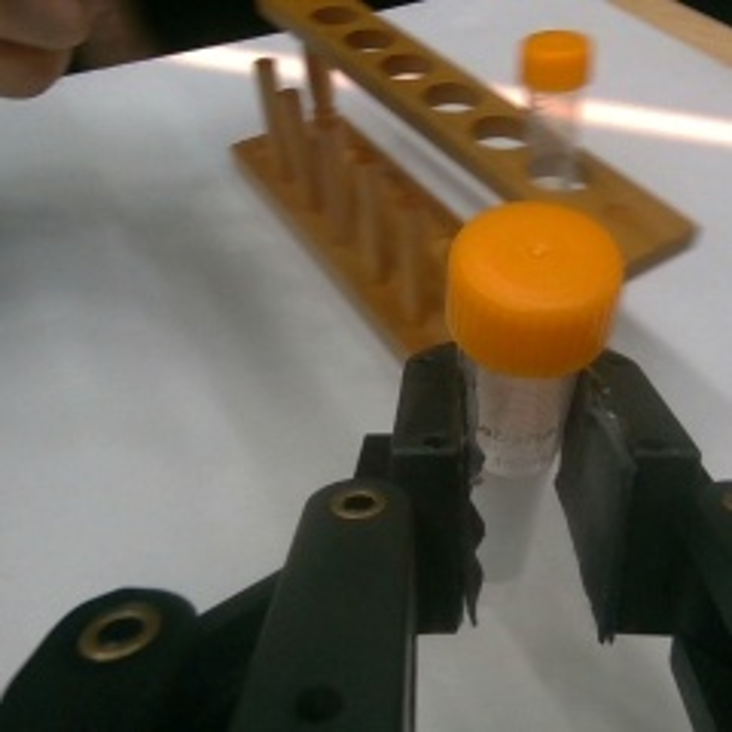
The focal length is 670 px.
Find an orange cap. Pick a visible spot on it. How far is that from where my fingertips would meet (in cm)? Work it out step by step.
Where the fingertips would meet: at (502, 404), depth ≈ 11.2 cm
Orange cap: at (535, 266), depth ≈ 6.3 cm
Forward = object depth - fingertip depth = 6.3 - 11.2 = -4.9 cm
Right of the fingertips ≈ -0.1 cm
Down from the fingertips ≈ -1.6 cm
Straight-line distance = √(forward² + right² + down²) = √((-4.9)² + (-0.1)² + (-1.6)²) = 5.2 cm
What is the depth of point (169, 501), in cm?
23.0
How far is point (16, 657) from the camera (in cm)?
19.5
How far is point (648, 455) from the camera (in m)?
0.072
